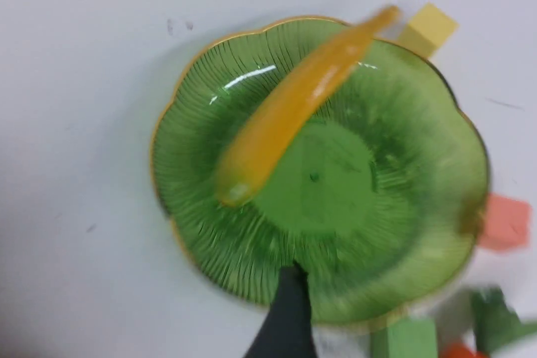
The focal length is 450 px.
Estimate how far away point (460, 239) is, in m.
0.330
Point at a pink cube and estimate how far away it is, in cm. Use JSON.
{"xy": [505, 235], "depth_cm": 32.8}
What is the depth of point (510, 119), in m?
0.402
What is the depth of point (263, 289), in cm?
31.2
